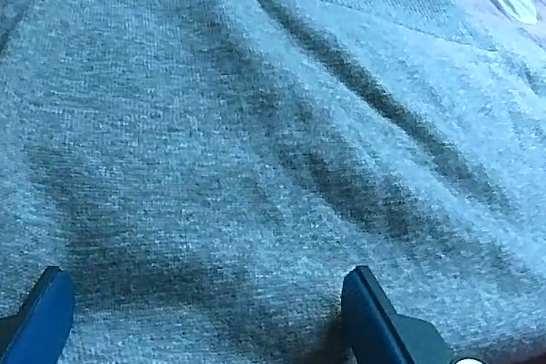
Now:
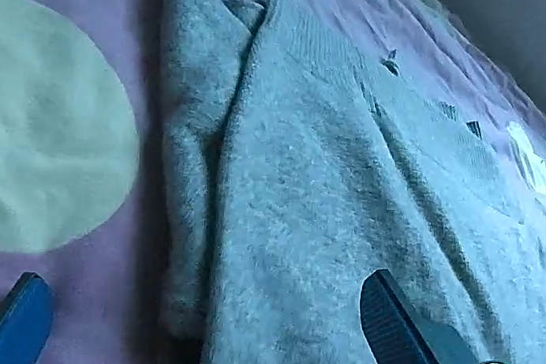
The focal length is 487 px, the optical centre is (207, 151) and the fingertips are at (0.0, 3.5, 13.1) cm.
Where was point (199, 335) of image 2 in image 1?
out of view
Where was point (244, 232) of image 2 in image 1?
[17, 133]
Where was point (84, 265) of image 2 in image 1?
out of view
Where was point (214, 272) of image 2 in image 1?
out of view
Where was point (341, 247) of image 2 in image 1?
[178, 114]
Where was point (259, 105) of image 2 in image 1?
[60, 6]
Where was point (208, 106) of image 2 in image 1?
out of view
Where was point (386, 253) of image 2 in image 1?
[248, 106]
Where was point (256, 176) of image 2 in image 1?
[48, 73]
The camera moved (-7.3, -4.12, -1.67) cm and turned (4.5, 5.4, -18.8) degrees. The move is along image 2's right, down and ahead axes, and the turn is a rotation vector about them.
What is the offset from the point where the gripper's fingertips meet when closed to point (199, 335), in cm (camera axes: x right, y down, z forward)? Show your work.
Match in image 1: out of view, so can't triangulate
Depth by eye ~ 12.4 cm
Right of the camera ~ -0.2 cm
Down from the camera ~ 4.9 cm
Offset = (right, down, depth) - fingertips = (-0.2, 4.9, 12.4) - (0.0, 3.5, 13.1) = (-0.2, 1.4, -0.7) cm
Would the fingertips close on that exact spot? maybe
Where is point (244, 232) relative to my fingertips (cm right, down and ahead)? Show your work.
Match in image 1: (17, 133)
Lens distortion: small
With the camera's turn undone = (17, 133) rotated by (-4.5, -5.4, 18.8) degrees = (-26, 100)
Shift in x = -26 - 244 = -270 px
Pixels from centre = -26 - 207 = -233 px
Depth = (focal length * move right - pixels from centre * move ahead) / shift = (487 * (-7.3) - (-233) * (-1.67)) / (-270) = (-3555.1 - 389.11) / (-270) = -3944.21 / (-270) = 14.6 cm
Right of the camera = (x - centre x) * depth / focal length = (244 - 207) * 14.6 / 487 = 1.1 cm
Down from the camera = (y - centre y) * depth / focal length = (232 - 151) * 14.6 / 487 = 2.4 cm
Offset = (right, down, depth) - fingertips = (1.1, 2.4, 14.6) - (0.0, 3.5, 13.1) = (1.1, -1.1, 1.5) cm
Would the fingertips close on that exact spot? no
